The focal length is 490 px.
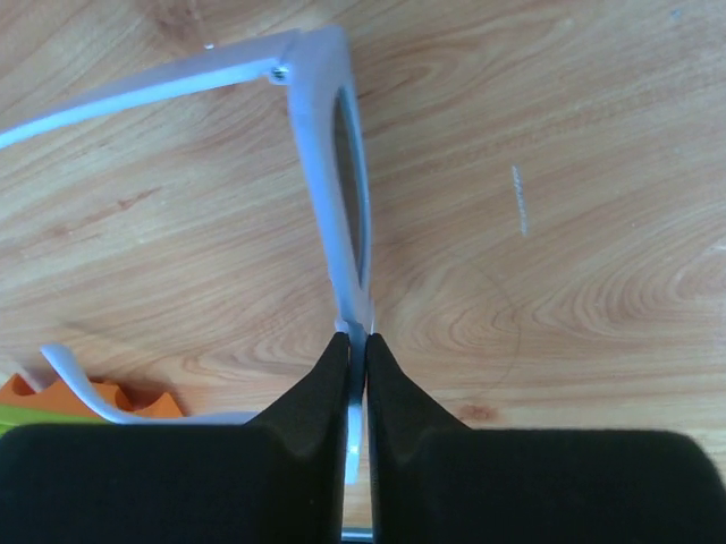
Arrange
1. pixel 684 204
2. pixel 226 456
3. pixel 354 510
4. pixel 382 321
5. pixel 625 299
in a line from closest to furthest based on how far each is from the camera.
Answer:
pixel 226 456
pixel 354 510
pixel 684 204
pixel 625 299
pixel 382 321

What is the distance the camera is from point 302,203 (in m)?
0.153

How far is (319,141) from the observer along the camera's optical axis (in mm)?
90

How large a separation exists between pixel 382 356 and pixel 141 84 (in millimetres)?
96

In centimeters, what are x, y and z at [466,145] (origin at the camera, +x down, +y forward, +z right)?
(-3.3, 12.9, 2.7)

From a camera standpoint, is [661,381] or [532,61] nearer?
[532,61]

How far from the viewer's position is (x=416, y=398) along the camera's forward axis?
0.092 metres

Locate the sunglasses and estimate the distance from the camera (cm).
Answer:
(322, 170), 9.1 cm

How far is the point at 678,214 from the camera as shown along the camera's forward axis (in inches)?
5.06

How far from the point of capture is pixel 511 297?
0.160 meters

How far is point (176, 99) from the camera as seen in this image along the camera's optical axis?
0.452 feet

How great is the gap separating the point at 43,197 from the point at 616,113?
186 mm

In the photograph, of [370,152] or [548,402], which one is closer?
[370,152]

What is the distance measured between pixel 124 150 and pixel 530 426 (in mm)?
185

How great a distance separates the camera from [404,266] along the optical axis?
0.528 feet

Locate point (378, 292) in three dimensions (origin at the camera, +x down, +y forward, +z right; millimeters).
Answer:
(7, 171, 5)

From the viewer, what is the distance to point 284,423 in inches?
3.08

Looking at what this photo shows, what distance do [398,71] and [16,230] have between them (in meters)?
0.166
